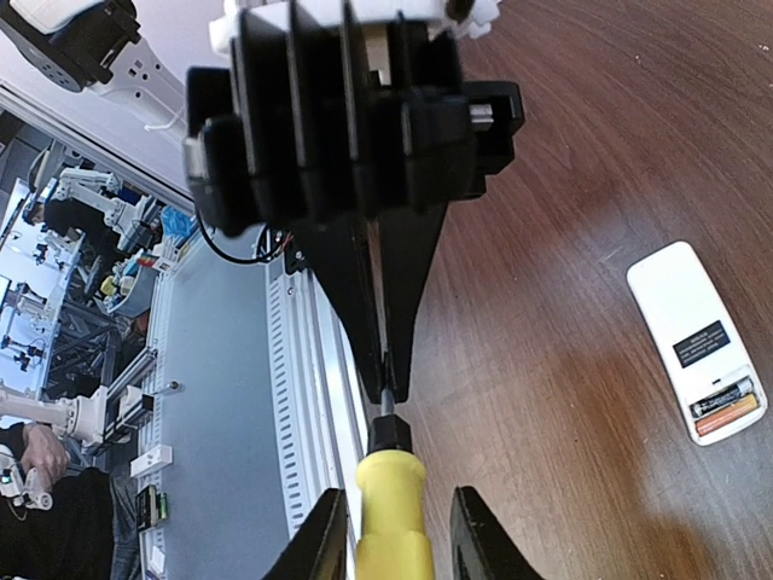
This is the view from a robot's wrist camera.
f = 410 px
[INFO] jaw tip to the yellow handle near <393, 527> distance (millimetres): 14
